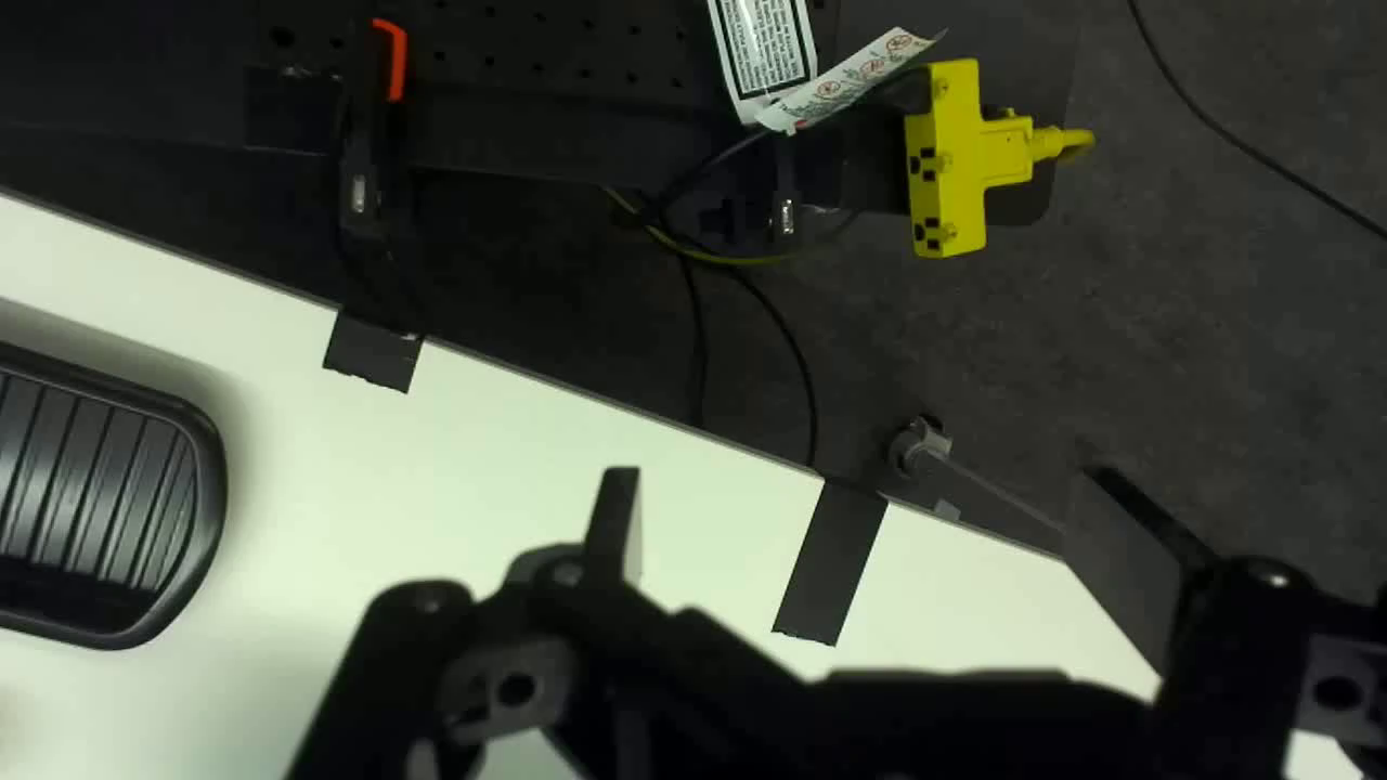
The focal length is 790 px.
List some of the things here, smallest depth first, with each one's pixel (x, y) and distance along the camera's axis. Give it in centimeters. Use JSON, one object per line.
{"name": "black orange clamp", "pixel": [374, 75], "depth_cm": 41.5}
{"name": "yellow power splitter", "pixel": [955, 154], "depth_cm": 45.7}
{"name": "black ribbed tray", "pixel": [113, 491], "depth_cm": 46.0}

